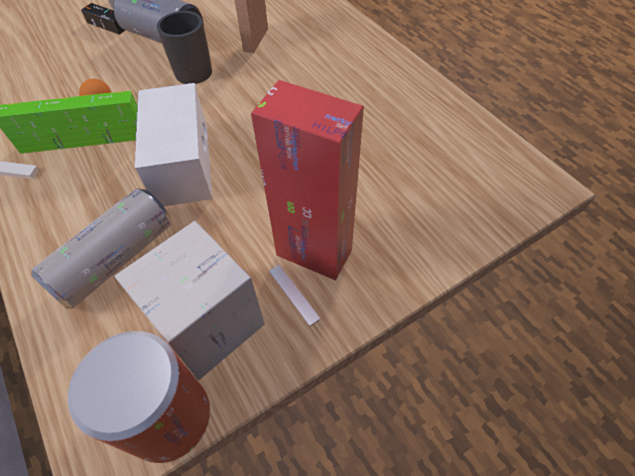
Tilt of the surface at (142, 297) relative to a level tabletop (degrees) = 0
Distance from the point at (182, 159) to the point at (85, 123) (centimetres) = 17.2
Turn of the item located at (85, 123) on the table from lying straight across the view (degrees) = 8
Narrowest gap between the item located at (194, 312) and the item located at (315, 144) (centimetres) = 5.9
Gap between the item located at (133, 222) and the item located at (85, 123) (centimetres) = 11.7
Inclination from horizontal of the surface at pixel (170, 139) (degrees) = 0
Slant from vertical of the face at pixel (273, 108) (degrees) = 90
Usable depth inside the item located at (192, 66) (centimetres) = 7.0
